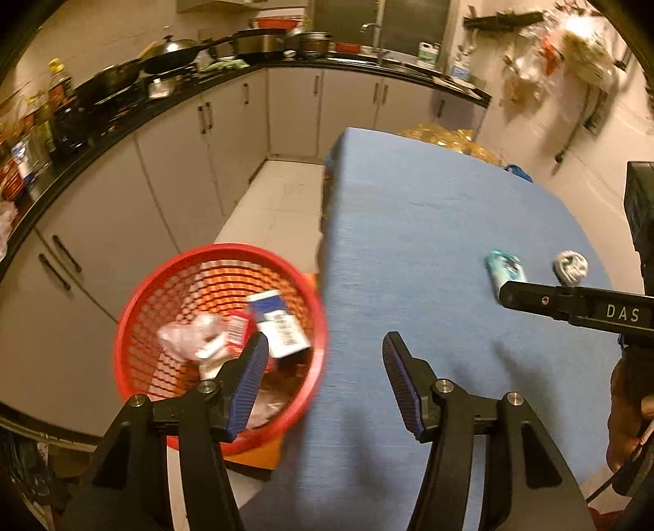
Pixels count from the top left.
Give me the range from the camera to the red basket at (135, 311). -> The distance between the lens and the red basket at (135, 311) is 202 millimetres.
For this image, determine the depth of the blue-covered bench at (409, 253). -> The depth at the blue-covered bench at (409, 253) is 276 millimetres.
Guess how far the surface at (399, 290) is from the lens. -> Measured from the camera, the surface at (399, 290) is 243 millimetres away.
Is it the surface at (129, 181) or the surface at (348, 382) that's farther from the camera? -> Comparing the surface at (348, 382) and the surface at (129, 181), the more distant object is the surface at (129, 181).
